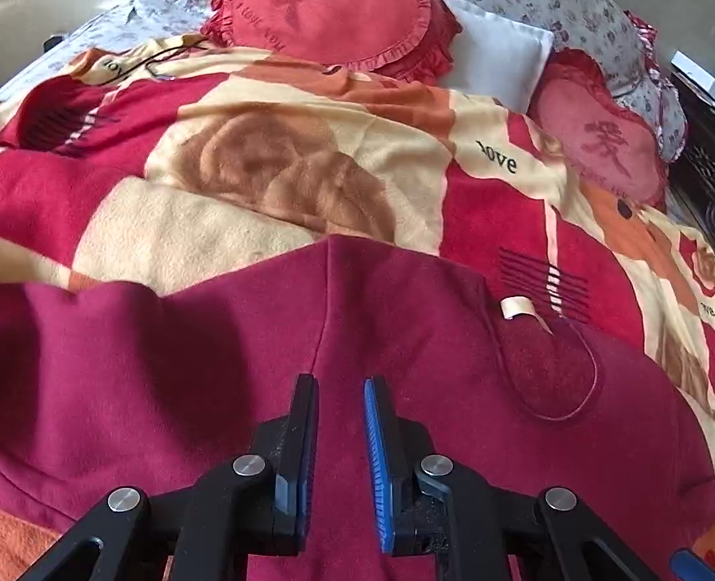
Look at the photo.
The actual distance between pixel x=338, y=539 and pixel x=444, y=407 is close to nine centimetres.
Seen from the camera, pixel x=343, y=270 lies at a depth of twenty-one centimetres.
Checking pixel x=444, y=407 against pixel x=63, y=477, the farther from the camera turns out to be pixel x=444, y=407.
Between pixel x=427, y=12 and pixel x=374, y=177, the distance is thirty-six centimetres.
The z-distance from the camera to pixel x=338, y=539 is seventeen centimetres.
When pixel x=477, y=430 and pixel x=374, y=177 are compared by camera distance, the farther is pixel x=374, y=177.
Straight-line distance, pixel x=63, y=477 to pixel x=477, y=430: twenty-two centimetres.
